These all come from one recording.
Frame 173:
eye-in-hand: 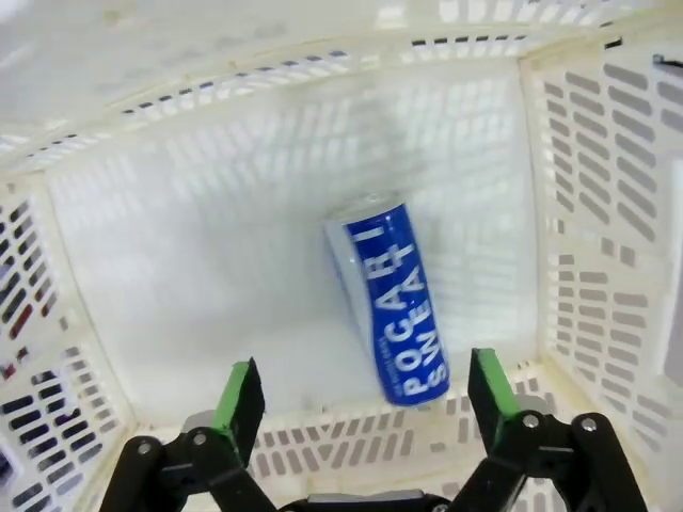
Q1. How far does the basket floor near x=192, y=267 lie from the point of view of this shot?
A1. approximately 256 mm

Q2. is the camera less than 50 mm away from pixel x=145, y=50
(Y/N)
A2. N

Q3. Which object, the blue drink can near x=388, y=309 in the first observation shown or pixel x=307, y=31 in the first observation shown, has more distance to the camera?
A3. the blue drink can near x=388, y=309 in the first observation shown

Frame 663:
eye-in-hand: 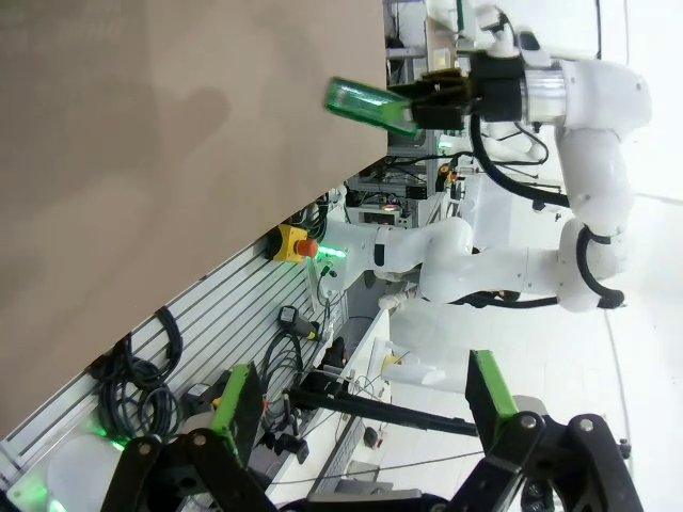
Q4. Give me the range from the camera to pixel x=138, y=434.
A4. approximately 488 mm

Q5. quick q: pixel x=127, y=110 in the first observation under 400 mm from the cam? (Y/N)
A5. Y

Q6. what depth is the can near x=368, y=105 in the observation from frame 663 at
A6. approximately 455 mm

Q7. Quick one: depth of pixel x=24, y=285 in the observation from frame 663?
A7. approximately 245 mm

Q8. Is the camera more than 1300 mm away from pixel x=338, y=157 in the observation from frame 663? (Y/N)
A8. N

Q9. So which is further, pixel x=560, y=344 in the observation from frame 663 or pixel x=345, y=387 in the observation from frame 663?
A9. pixel x=560, y=344 in the observation from frame 663

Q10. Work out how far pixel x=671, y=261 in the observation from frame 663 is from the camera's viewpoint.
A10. approximately 3527 mm

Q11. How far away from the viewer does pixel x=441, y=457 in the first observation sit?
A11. approximately 219 mm

